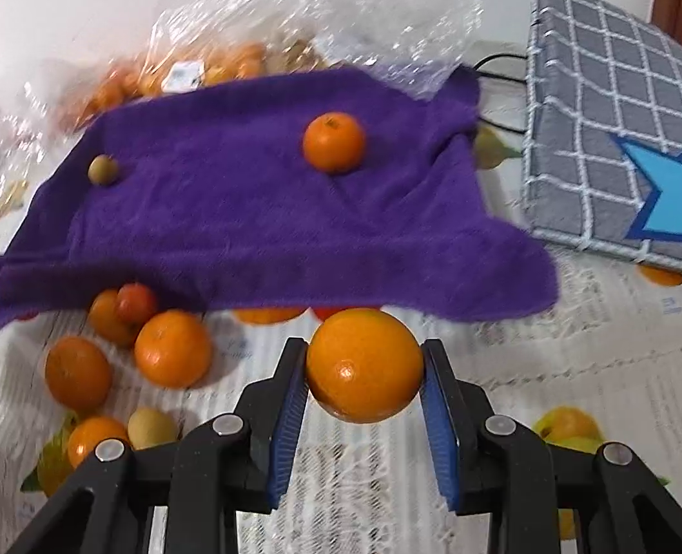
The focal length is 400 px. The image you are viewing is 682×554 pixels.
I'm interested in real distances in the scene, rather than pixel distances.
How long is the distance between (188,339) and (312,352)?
0.096 meters

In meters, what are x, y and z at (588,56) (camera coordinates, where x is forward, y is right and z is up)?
(0.261, 0.218, 0.193)

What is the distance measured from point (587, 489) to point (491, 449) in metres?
0.023

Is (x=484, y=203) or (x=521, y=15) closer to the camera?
(x=484, y=203)

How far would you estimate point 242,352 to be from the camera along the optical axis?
0.201 meters

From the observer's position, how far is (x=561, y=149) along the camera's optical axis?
239 millimetres

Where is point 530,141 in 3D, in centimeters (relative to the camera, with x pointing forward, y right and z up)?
(24.7, 13.3, 9.5)

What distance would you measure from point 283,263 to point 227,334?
0.174 ft

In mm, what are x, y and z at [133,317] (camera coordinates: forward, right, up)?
(186, -108, -22)

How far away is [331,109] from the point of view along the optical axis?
0.317 m

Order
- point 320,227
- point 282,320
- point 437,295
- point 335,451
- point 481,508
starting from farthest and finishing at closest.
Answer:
point 320,227 > point 282,320 > point 437,295 > point 335,451 > point 481,508

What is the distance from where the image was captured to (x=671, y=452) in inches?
5.02

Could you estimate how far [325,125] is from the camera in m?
0.247

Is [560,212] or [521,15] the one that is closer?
[560,212]

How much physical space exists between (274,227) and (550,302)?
16.6 cm

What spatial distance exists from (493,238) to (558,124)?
5.77 inches

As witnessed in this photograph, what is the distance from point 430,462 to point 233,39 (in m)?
0.441

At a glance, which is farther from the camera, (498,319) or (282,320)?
(282,320)

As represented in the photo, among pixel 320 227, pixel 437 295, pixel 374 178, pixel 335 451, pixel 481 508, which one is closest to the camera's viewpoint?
pixel 481 508

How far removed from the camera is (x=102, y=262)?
19.9 cm

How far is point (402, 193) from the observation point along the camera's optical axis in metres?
0.245

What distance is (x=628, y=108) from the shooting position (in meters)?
0.244

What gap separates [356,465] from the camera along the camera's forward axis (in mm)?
159
